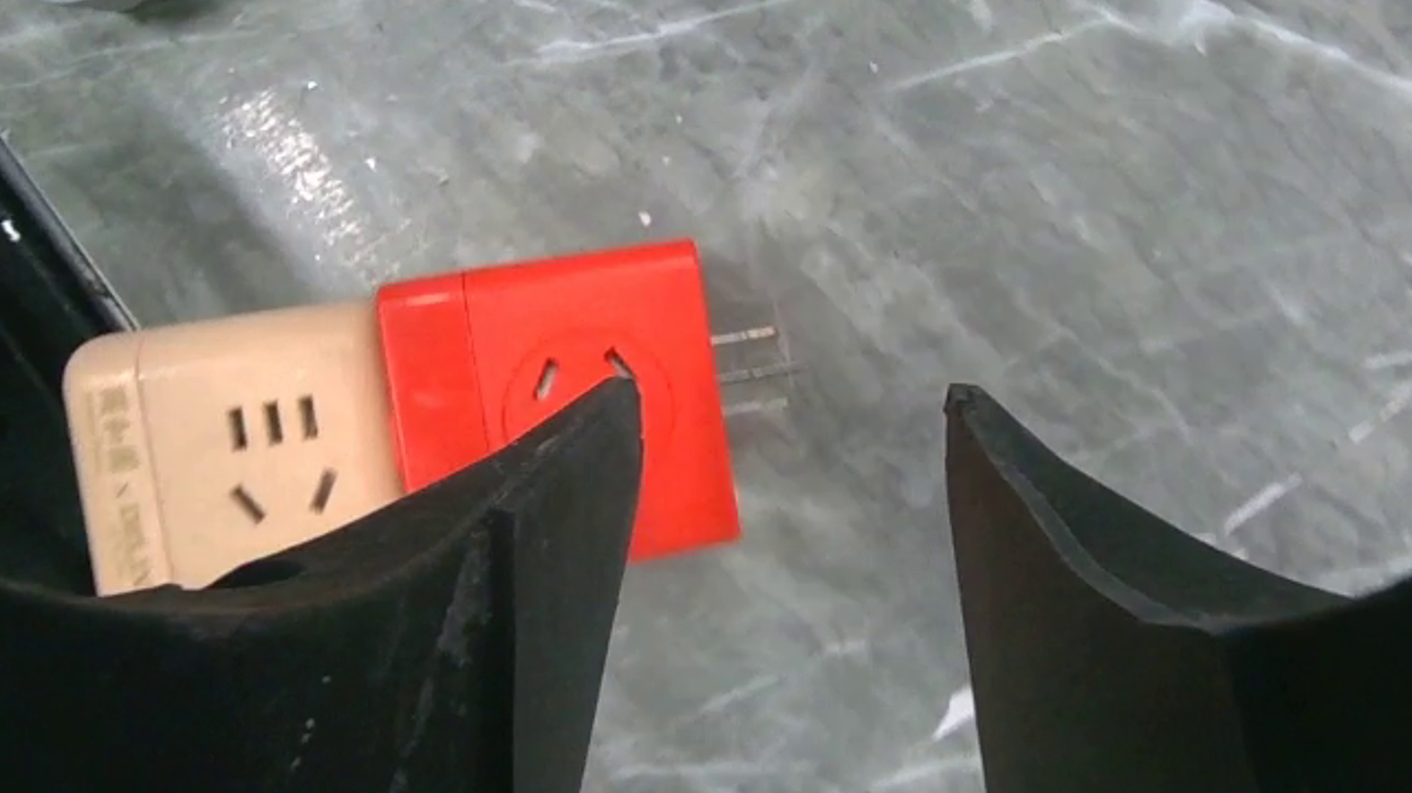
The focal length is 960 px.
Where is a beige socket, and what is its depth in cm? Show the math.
Location: (227, 408)
Edges: (79, 473), (388, 425)
Size in pixels = sqrt((388 - 79)**2 + (473 - 425)**2) = 313 px
Real size ~ 5.7 cm
Depth = focal length * real size / size in pixels = 960 * 5.7 / 313 = 17.5 cm
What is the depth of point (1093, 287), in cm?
24.3
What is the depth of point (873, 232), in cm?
24.1
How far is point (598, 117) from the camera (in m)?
0.24
